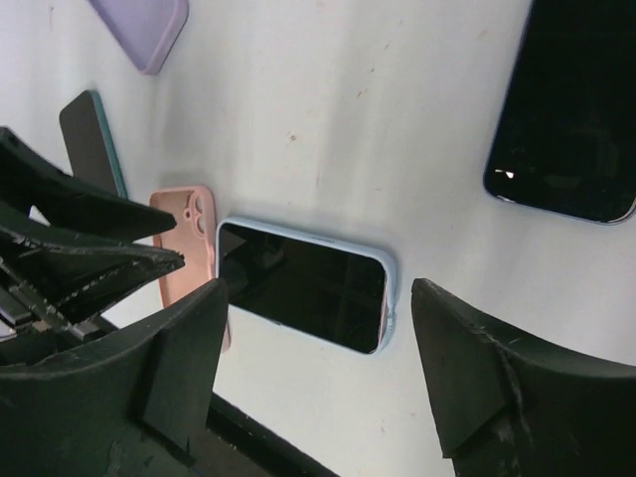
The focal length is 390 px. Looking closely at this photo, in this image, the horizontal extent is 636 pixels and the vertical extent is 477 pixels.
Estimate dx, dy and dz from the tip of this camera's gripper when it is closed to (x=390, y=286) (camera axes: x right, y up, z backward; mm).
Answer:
(44, -12, -96)

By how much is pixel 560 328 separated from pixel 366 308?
4.36 inches

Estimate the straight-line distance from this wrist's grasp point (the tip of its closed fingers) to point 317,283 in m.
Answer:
0.125

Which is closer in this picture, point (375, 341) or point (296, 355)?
point (375, 341)

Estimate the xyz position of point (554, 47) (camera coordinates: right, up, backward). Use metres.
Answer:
(0.111, 0.093, -0.183)

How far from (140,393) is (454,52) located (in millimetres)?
219

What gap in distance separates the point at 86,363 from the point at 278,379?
268 millimetres

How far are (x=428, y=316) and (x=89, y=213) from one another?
0.247 m

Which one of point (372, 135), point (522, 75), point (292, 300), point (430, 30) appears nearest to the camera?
point (522, 75)

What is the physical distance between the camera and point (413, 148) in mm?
233

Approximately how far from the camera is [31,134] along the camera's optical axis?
46.8cm

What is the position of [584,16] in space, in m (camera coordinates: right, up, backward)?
(0.120, 0.103, -0.175)

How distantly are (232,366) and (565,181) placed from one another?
29.3 centimetres

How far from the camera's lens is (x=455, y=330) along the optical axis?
0.327 ft

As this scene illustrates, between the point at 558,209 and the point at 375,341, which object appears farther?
the point at 375,341

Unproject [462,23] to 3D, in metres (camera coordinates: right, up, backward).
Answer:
(0.075, 0.117, -0.207)

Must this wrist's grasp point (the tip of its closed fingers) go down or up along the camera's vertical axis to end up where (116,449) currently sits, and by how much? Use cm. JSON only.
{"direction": "down", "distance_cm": 2.2}

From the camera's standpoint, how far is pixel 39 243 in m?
0.206

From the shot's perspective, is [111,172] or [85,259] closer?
[85,259]

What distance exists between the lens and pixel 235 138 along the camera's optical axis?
0.303 m

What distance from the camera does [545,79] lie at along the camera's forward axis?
0.188 metres

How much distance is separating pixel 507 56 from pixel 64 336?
0.557 meters

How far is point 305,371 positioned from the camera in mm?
305

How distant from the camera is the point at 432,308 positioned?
0.120m

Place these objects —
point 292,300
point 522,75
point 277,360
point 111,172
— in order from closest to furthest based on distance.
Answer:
point 522,75, point 292,300, point 277,360, point 111,172

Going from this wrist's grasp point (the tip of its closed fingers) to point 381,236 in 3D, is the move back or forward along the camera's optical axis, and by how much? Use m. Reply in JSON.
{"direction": "forward", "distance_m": 0.104}

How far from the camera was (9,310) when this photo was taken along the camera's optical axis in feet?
0.744
